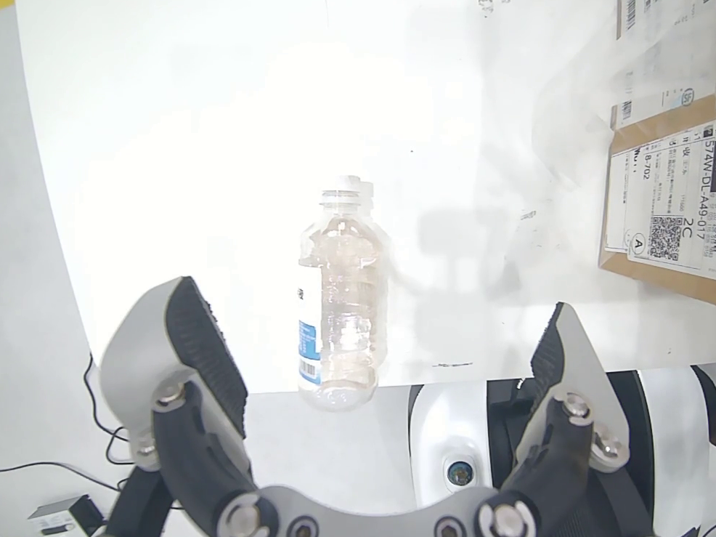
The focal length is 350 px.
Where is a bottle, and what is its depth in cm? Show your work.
Location: (343, 252)
Edge pixels: (334, 410), (343, 176)
Apparent size = sqrt((343 - 334)^2 + (410 - 176)^2) = 234 px
Real size: about 18.9 cm
Distance = focal length * real size / apparent size = 350 * 18.9 / 234 = 28.3 cm
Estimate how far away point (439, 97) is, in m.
0.273
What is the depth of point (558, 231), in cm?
28.8
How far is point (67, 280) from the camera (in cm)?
100.1
